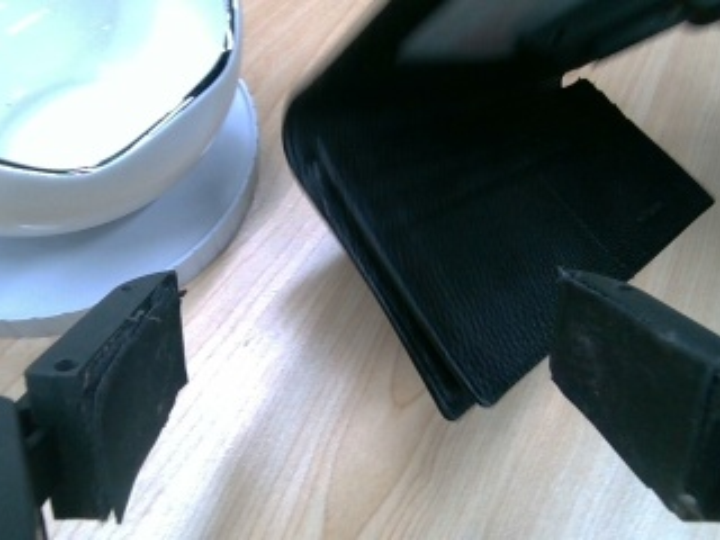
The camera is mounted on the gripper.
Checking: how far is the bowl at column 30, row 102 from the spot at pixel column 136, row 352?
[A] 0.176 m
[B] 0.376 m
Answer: [A]
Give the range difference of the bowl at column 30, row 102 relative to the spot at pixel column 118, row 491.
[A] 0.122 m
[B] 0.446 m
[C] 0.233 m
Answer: [A]
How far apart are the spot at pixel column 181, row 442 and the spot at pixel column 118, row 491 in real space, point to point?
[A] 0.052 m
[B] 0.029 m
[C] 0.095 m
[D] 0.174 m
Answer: [C]
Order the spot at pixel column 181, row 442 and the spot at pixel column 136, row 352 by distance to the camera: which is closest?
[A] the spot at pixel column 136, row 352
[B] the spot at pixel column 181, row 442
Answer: [A]
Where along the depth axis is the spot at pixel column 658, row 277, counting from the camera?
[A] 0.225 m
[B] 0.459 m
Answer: [A]
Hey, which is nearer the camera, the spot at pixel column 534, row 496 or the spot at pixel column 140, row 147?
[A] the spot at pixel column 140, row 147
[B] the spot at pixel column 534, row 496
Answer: [A]
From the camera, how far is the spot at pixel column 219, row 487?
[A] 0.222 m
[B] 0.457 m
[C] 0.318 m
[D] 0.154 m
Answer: [D]
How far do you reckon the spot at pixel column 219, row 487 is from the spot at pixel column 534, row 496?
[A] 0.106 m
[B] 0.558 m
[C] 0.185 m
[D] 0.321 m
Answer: [A]
